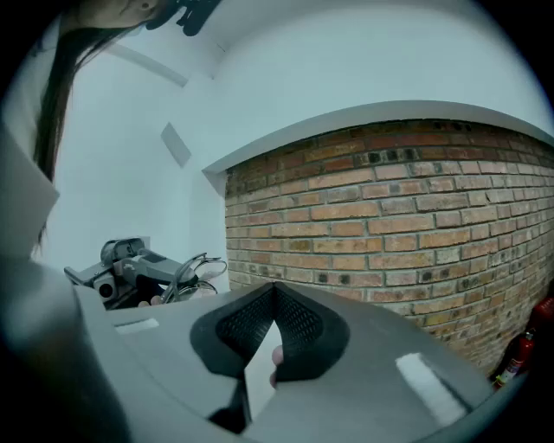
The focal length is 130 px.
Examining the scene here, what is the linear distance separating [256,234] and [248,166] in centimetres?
37.2

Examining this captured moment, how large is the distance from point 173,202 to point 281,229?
0.54 meters

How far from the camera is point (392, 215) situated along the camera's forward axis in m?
0.36

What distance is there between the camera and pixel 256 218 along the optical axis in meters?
0.62

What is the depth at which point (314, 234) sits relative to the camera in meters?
0.48

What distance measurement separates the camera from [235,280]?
680mm

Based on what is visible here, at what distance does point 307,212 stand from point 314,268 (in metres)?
0.22

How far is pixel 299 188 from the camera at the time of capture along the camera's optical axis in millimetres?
529

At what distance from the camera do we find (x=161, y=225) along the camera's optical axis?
1.602ft

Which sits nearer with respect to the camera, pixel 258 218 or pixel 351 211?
pixel 351 211

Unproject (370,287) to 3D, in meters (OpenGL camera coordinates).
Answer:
(0.330, -0.239, -0.371)

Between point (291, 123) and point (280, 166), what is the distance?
209 mm

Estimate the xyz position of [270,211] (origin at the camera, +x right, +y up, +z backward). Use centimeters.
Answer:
(-3.1, 3.9, -58.7)

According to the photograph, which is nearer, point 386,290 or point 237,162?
point 386,290

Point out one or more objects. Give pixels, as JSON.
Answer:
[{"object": "glasses", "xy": [196, 270]}]

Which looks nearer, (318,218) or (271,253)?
(318,218)

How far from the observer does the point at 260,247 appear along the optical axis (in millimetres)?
602

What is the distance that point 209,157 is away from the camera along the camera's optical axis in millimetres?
584
